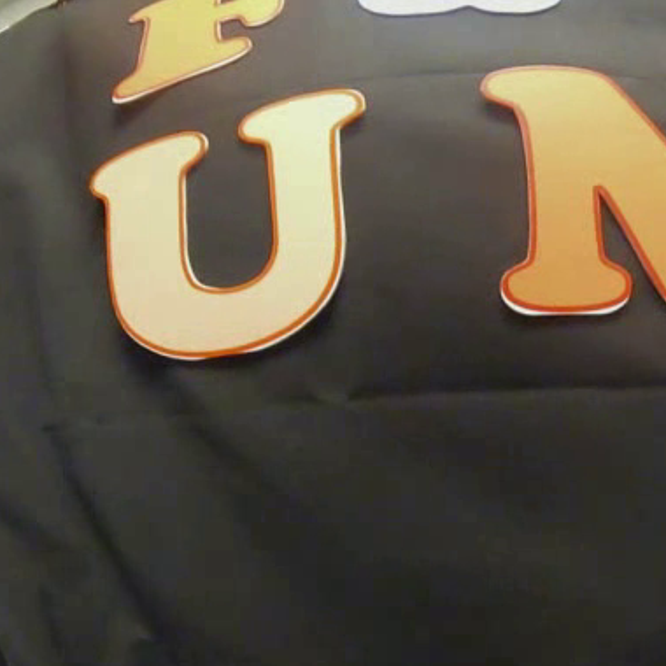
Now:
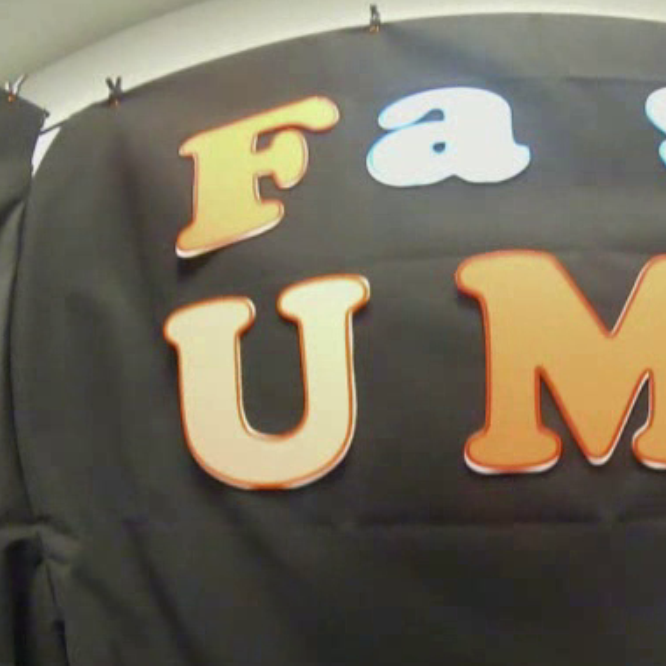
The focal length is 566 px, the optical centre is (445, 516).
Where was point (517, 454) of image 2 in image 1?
[573, 293]
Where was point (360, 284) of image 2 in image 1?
[351, 98]
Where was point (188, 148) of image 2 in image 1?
[140, 15]
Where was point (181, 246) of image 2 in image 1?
[119, 94]
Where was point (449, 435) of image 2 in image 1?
[477, 269]
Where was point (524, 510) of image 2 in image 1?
[579, 372]
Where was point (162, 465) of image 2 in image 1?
[87, 349]
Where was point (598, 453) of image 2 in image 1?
out of view
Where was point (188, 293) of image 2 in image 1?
[123, 141]
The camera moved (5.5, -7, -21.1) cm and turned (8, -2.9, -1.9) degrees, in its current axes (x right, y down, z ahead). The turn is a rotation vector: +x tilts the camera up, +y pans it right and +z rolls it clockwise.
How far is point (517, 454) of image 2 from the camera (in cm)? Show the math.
Match in image 1: (573, 293)
Lens distortion: too large to triangulate
Depth by eye ~ 69.7 cm
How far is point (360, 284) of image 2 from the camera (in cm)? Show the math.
Match in image 1: (351, 98)
Lens distortion: too large to triangulate
Depth by eye ~ 68.5 cm
